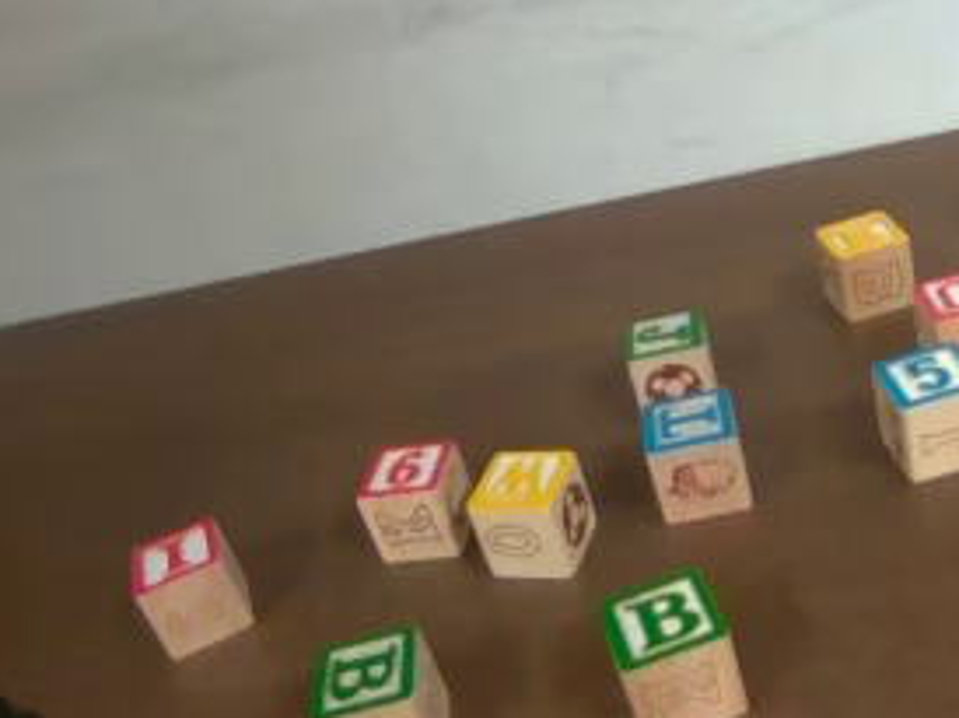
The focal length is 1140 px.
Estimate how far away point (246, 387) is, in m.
0.553
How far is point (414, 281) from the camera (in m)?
0.609
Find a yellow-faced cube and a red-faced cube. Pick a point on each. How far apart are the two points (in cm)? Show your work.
Yellow-faced cube: at (530, 509), depth: about 36.3 cm
Red-faced cube: at (414, 481), depth: about 39.1 cm
Gap across the image: about 4.2 cm
Depth gap = 39.1 - 36.3 = 2.8 cm
Straight-line distance = sqrt(gap across the image^2 + depth gap^2) = sqrt(4.2^2 + 2.8^2) = 5.0 cm
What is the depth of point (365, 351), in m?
0.554
